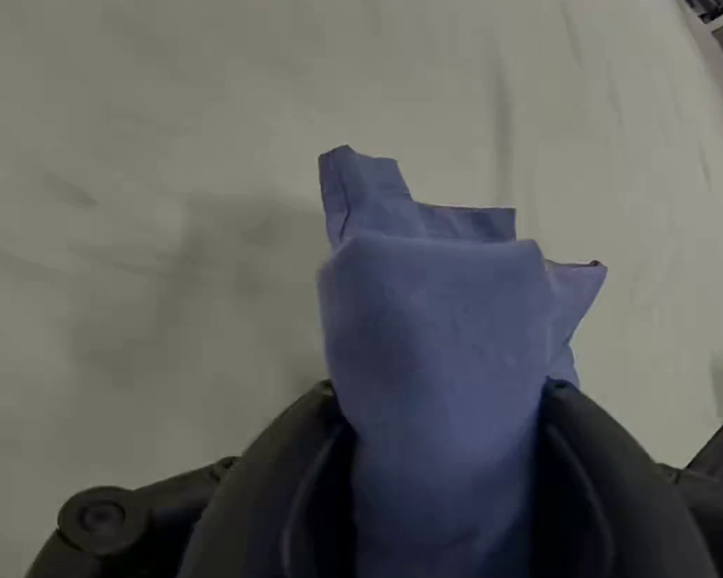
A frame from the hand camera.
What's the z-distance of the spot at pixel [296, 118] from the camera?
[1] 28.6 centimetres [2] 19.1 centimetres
2
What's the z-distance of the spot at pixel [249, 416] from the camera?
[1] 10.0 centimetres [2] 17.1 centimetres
2
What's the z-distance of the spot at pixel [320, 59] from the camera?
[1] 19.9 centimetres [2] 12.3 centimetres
1
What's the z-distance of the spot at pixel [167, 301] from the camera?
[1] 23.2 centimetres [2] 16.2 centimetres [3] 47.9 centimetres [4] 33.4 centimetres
2
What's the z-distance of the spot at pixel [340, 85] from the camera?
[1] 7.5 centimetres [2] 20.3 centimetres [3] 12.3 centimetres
2
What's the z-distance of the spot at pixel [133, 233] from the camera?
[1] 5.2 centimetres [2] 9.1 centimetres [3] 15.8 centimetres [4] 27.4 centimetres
3
